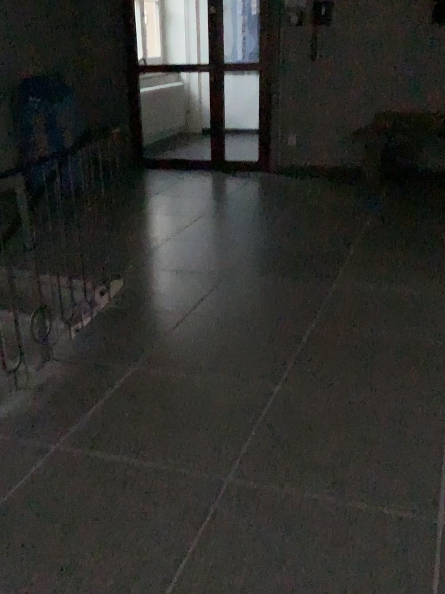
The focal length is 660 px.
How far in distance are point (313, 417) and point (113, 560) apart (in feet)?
3.42

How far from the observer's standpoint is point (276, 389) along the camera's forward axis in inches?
112

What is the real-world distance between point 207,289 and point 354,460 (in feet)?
6.03

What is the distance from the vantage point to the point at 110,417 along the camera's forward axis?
104 inches

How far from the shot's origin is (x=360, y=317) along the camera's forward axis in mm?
3559

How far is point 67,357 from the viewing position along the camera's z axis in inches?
125

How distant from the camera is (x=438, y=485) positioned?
7.23 feet

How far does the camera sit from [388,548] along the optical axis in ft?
6.34

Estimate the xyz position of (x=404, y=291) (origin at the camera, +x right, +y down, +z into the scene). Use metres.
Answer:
(1.05, -0.03, 3.88)

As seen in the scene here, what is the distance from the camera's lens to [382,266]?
4282 mm

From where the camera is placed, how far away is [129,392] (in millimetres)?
2833

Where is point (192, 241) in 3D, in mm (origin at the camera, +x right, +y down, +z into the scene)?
(-224, -402, 4898)

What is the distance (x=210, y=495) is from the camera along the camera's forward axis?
7.14ft

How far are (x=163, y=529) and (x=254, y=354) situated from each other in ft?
4.13

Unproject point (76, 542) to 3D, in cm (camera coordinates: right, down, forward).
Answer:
(-44, 74, 198)

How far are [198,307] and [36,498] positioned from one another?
1716 millimetres
